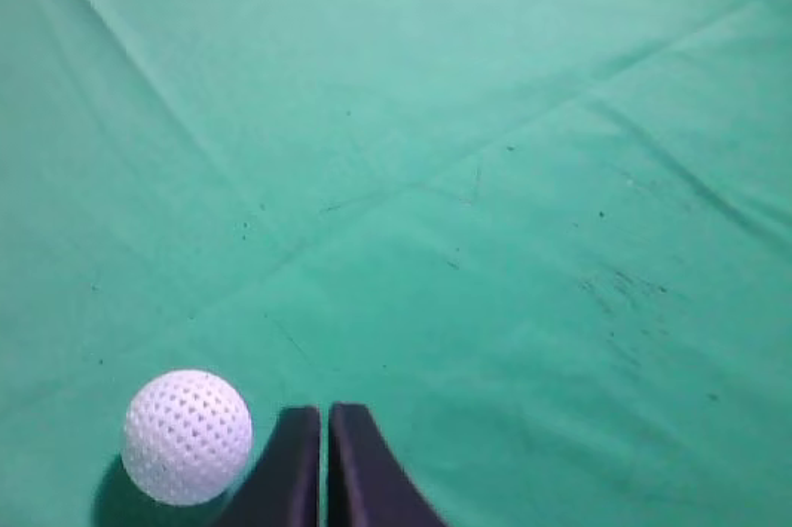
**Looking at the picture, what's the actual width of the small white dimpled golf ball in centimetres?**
approx. 3.8 centimetres

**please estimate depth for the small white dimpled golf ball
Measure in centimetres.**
approx. 21.2 centimetres

